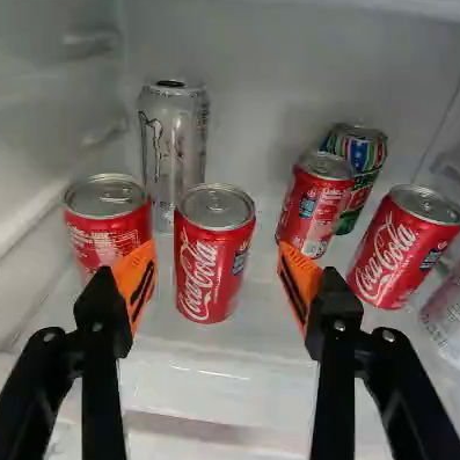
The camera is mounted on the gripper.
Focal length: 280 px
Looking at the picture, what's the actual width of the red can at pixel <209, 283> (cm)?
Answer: ~5.1 cm
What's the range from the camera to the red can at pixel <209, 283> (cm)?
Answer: ~19.4 cm
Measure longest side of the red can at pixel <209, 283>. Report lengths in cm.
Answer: ~10.9 cm
